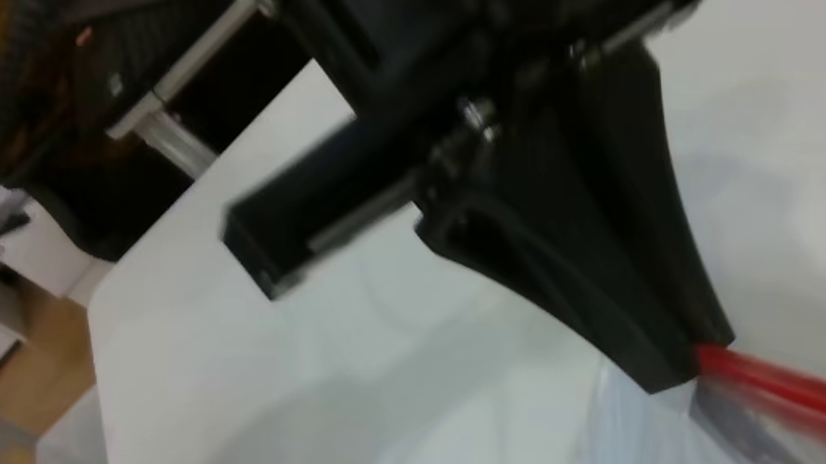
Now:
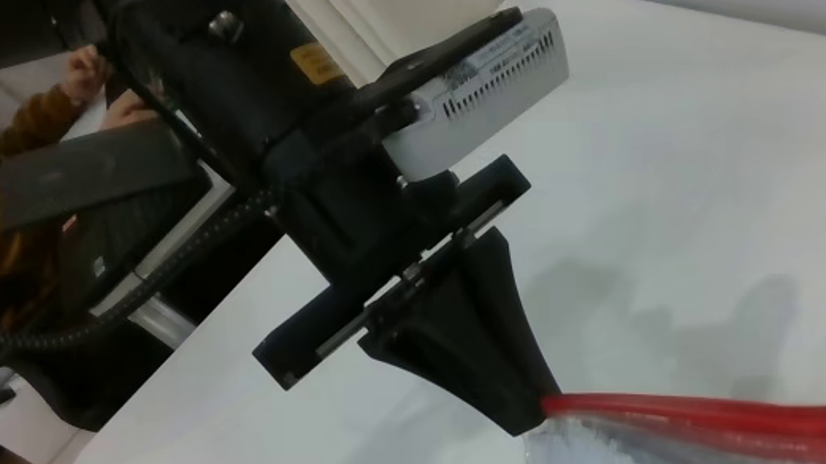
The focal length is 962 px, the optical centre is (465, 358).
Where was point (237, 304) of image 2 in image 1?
[266, 131]
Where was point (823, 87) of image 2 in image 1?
out of view
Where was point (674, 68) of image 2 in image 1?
out of view
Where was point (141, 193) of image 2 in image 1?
[159, 6]
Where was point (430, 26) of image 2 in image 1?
out of view
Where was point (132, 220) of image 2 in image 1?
[149, 36]
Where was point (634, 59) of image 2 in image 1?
out of view
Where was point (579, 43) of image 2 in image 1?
out of view
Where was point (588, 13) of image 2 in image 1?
out of view
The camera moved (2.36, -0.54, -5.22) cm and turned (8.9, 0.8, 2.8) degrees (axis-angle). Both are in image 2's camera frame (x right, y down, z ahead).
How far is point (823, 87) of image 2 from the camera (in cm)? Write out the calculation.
Same point in image 1: out of view, so can't triangulate
Estimated depth ~ 50.8 cm
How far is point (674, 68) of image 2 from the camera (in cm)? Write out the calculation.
Same point in image 1: out of view, so can't triangulate
Estimated depth ~ 60.4 cm
